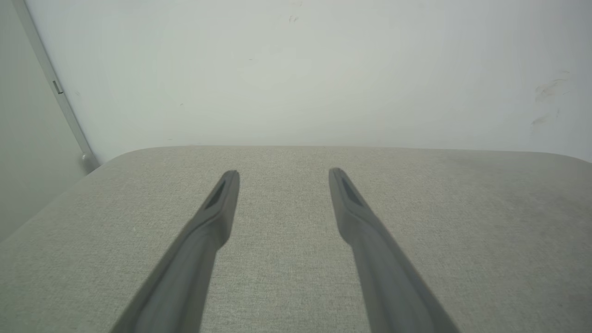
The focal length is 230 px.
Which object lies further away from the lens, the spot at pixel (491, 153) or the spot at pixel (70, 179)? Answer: The spot at pixel (70, 179).
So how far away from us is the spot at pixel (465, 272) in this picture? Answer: Approximately 233 mm.
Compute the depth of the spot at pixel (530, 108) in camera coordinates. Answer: Approximately 640 mm.
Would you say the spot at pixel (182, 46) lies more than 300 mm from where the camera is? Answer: Yes.
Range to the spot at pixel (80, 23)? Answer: Approximately 553 mm.
